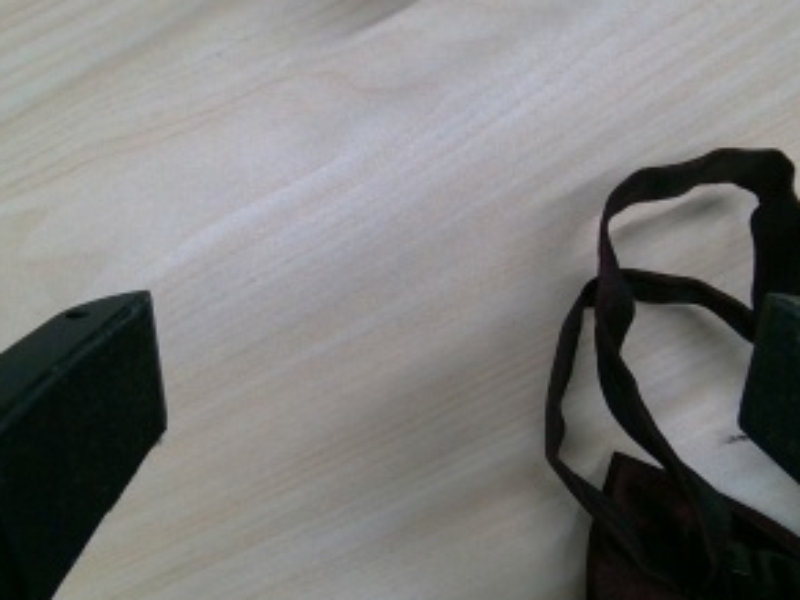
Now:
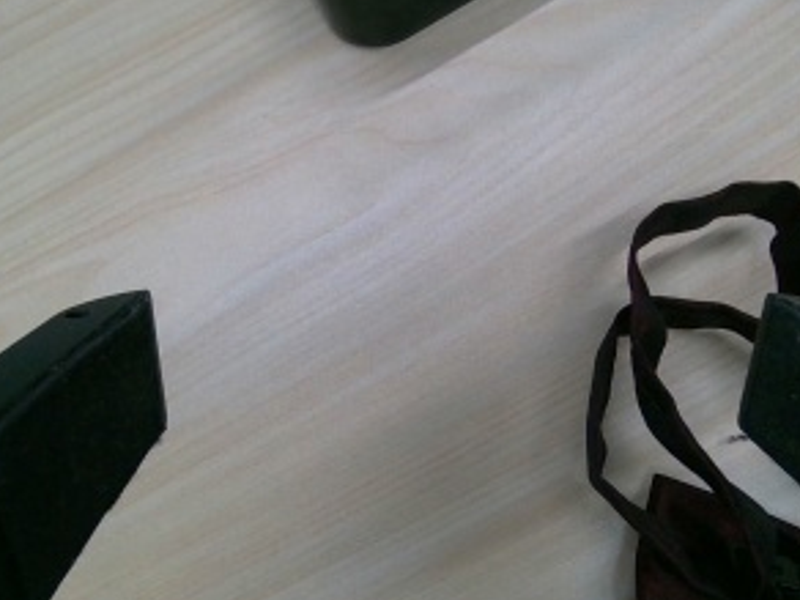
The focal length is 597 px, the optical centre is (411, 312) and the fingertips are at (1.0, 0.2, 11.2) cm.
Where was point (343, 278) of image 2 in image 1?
[300, 236]
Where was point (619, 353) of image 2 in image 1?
[584, 326]
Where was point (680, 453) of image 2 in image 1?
[638, 434]
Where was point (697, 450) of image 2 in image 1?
[653, 432]
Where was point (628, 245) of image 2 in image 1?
[601, 212]
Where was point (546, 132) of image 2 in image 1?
[522, 84]
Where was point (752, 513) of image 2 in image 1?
[705, 496]
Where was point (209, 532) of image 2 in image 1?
[157, 497]
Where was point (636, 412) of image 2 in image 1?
[597, 389]
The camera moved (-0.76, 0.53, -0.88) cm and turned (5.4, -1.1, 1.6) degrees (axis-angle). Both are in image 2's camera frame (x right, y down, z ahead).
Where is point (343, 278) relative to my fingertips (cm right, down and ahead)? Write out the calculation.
In image 1: (300, 236)
Lens distortion: small
With the camera's turn undone = (300, 236) rotated by (-5.4, 1.1, -1.6) degrees = (311, 296)
Parallax in x = 311 - 343 = -32 px
Pixels from centre = 311 - 411 = -100 px
Depth = (focal length * move right - pixels from centre * move ahead) / parallax = (597 * (-0.76) - (-100) * (-0.88)) / (-32) = (-453.72 - 88) / (-32) = -541.72 / (-32) = 16.9 cm
Right of the camera = (x - centre x) * depth / focal length = (343 - 411) * 16.9 / 597 = -1.9 cm
Down from the camera = (y - centre y) * depth / focal length = (278 - 312) * 16.9 / 597 = -1.0 cm
Offset = (right, down, depth) - fingertips = (-1.9, -1.0, 16.9) - (1.0, 0.2, 11.2) = (-2.9, -1.2, 5.7) cm
If I closed now, would that point be between the fingertips? no
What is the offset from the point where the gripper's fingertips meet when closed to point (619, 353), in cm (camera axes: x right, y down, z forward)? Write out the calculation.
In image 1: (584, 326)
Lens distortion: small
With the camera's turn undone = (584, 326) rotated by (-5.4, 1.1, -1.6) degrees = (599, 378)
Parallax in y = 378 - 353 = 25 px
Pixels from centre = 378 - 312 = 66 px
Depth = (focal length * move down - pixels from centre * move ahead) / parallax = (597 * 0.53 - 66 * (-0.88)) / 25 = (316.41 - (-58.08)) / 25 = 374.49 / 25 = 15.0 cm
Right of the camera = (x - centre x) * depth / focal length = (619 - 411) * 15.0 / 597 = 5.2 cm
Down from the camera = (y - centre y) * depth / focal length = (353 - 312) * 15.0 / 597 = 1.0 cm
Offset = (right, down, depth) - fingertips = (5.2, 1.0, 15.0) - (1.0, 0.2, 11.2) = (4.2, 0.8, 3.8) cm
If I closed now, would that point be between the fingertips? no
